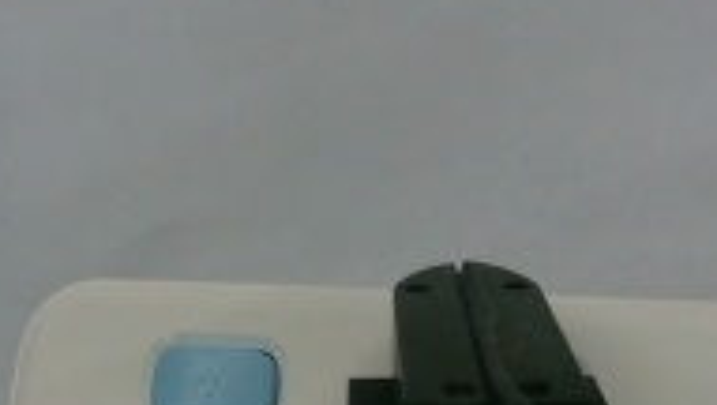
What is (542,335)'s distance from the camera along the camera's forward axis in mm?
87

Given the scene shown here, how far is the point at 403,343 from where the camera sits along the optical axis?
8.7 cm

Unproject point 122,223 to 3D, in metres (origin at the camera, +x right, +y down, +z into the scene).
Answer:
(-0.046, 0.004, 0.162)

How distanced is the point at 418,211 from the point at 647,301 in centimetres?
5.2

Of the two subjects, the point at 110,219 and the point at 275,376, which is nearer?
the point at 275,376

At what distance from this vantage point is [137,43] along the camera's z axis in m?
0.174

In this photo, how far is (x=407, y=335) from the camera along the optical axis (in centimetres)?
8.8

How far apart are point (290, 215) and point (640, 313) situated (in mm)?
70

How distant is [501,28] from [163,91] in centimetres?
6.9

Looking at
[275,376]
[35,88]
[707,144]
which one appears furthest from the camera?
[35,88]

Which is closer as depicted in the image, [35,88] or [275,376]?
[275,376]

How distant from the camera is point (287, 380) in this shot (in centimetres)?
11.6

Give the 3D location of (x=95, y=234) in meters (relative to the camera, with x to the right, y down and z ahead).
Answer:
(-0.051, 0.007, 0.162)

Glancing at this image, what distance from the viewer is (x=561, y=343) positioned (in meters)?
0.085

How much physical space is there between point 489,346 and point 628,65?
88 millimetres

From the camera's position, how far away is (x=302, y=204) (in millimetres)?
157

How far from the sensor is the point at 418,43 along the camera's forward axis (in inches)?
6.41

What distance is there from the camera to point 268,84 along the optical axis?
16.6 centimetres

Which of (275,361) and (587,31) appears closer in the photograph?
(275,361)

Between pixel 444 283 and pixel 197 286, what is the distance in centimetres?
4.1

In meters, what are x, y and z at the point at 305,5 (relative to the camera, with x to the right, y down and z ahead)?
(-0.010, -0.039, 0.170)

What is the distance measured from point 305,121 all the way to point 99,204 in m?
0.044

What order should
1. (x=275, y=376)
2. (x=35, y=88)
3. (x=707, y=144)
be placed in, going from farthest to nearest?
(x=35, y=88)
(x=707, y=144)
(x=275, y=376)
